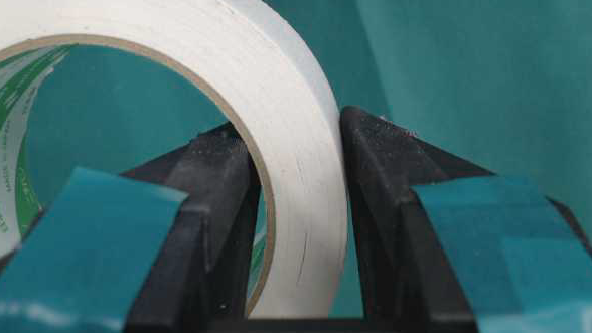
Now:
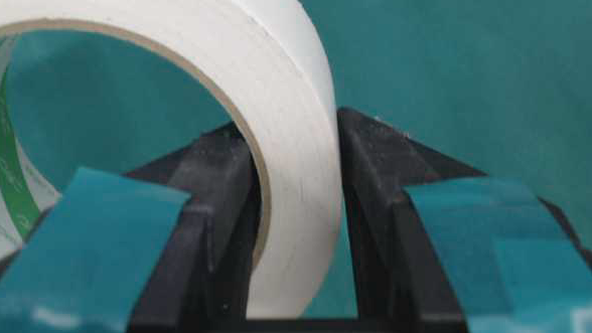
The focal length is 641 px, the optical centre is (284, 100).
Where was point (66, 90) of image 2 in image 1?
hidden
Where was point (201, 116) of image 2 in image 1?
hidden
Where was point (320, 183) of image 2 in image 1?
moved
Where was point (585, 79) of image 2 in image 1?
out of view
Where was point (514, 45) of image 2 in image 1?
out of view
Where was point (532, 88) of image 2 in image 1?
out of view
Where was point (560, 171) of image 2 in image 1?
out of view
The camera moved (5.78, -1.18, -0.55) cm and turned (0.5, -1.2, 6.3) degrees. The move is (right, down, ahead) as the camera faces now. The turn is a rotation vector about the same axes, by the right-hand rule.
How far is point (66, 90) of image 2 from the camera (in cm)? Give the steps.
Match in image 1: hidden, so can't triangulate
Depth ≈ 33.2 cm
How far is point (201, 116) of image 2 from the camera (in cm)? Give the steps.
Match in image 1: hidden, so can't triangulate
Depth ≈ 33.2 cm
